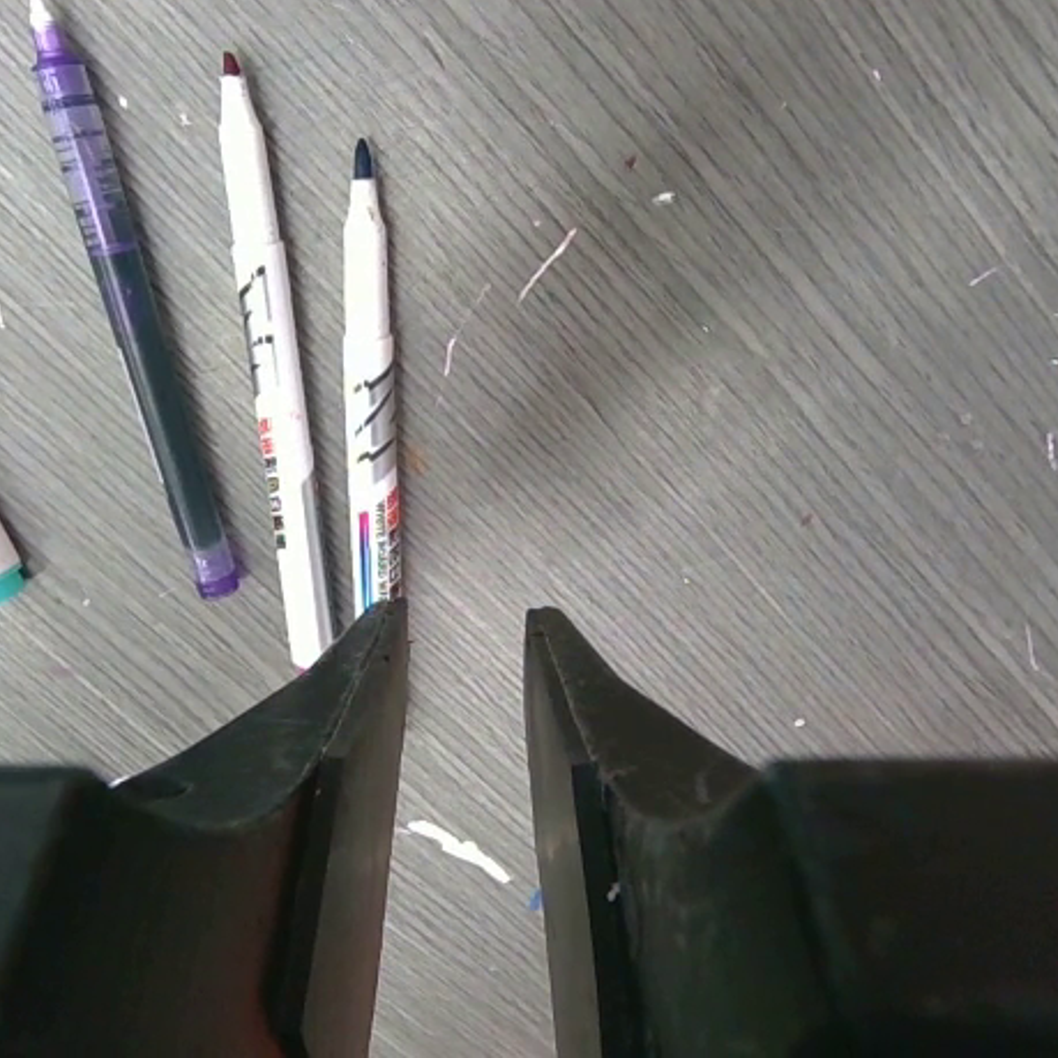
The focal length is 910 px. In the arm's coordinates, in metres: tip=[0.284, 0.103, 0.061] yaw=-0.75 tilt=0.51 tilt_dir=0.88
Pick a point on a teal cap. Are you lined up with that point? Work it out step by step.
Teal cap: at (5, 586)
Spot straight below the gripper: (475, 510)
Error right in the picture ≈ -0.107 m
Error up in the picture ≈ -0.018 m
Picture right, in the arm's axes = (cos(yaw), sin(yaw)) = (cos(-0.75), sin(-0.75)) = (0.732, -0.682)
Picture up, in the arm's axes = (-sin(yaw), cos(yaw)) = (0.682, 0.732)
Move = error right × picture right + error up × picture up = -0.107 × (0.732, -0.682) + (-0.018) × (0.682, 0.732) = (-0.091, 0.060) m
Target = tip + move = (0.284, 0.103) + (-0.091, 0.060) = (0.193, 0.163) m
Distance to move = √((-0.091)² + 0.060²) = 0.109 m
Lined up (within 0.02 m)? 0.109 ≥ 0.02, so no
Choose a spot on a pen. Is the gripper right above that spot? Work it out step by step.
Pen: at (86, 160)
Spot straight below the gripper: (475, 510)
Error right in the picture ≈ -0.072 m
Error up in the picture ≈ 0.073 m
Picture right, in the arm's axes = (cos(yaw), sin(yaw)) = (cos(-0.75), sin(-0.75)) = (0.732, -0.682)
Picture up, in the arm's axes = (-sin(yaw), cos(yaw)) = (0.682, 0.732)
Move = error right × picture right + error up × picture up = -0.072 × (0.732, -0.682) + 0.073 × (0.682, 0.732) = (-0.003, 0.103) m
Target = tip + move = (0.284, 0.103) + (-0.003, 0.103) = (0.281, 0.206) m
Distance to move = √((-0.003)² + 0.103²) = 0.103 m
Lined up (within 0.02 m)? 0.103 ≥ 0.02, so no
